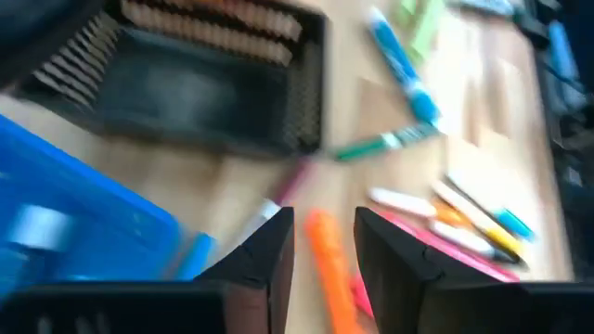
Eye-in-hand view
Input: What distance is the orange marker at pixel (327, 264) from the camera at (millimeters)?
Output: In this image, the depth of the orange marker at pixel (327, 264) is roughly 189 millimeters.
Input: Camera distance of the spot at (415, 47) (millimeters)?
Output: The distance from the camera to the spot at (415, 47) is 285 millimeters.
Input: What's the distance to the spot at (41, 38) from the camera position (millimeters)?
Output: The depth at the spot at (41, 38) is 149 millimeters.
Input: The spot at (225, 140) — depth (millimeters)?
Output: The spot at (225, 140) lies at roughly 156 millimeters from the camera.
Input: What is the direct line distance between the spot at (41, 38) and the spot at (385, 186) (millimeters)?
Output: Taking depth into account, the spot at (41, 38) and the spot at (385, 186) are 232 millimeters apart.
